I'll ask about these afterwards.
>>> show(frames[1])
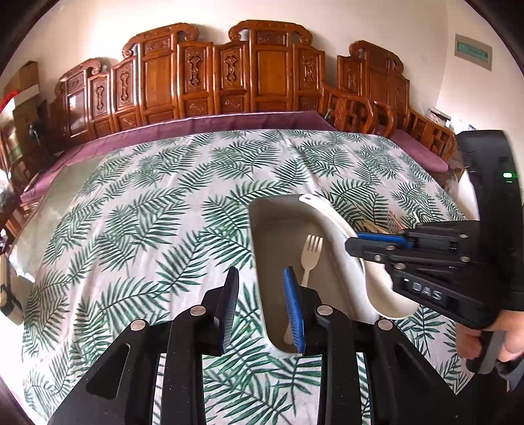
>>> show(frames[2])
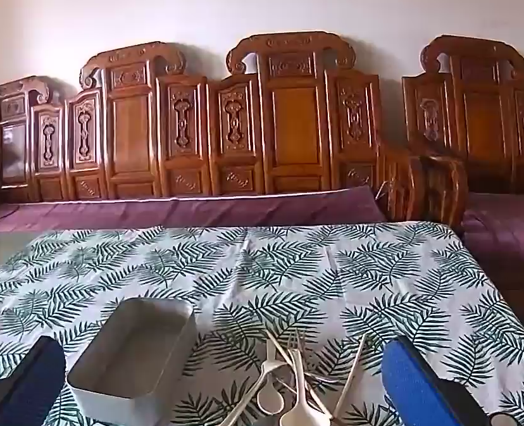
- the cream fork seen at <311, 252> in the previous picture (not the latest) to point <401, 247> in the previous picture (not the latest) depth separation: 14.1 cm.
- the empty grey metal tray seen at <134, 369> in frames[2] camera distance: 49.4 cm.
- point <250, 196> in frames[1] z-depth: 37.1 cm.
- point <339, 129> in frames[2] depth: 151.5 cm.
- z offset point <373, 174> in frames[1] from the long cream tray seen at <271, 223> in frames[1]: 14.4 cm.
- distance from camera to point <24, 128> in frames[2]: 169.0 cm.
